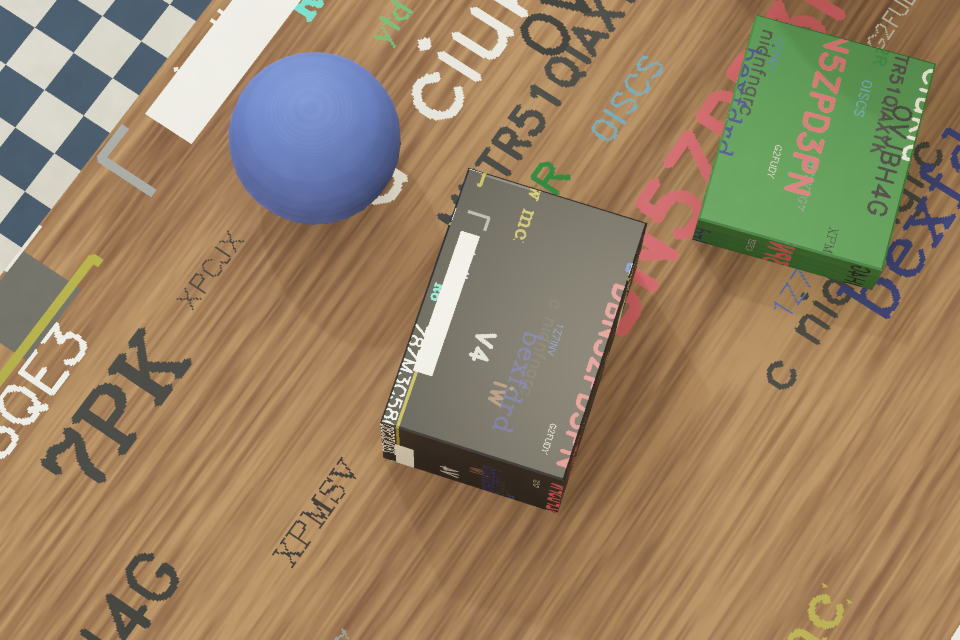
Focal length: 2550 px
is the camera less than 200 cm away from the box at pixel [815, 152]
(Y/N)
Y.
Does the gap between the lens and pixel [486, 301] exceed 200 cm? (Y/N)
N.
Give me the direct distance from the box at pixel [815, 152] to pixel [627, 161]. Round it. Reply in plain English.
The actual distance between the box at pixel [815, 152] and pixel [627, 161] is close to 8 cm.
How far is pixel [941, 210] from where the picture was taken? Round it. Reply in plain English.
Pixel [941, 210] appears at a camera distance of 102 cm.
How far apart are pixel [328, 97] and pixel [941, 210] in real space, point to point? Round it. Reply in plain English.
The straight-line distance between pixel [328, 97] and pixel [941, 210] is 25 cm.
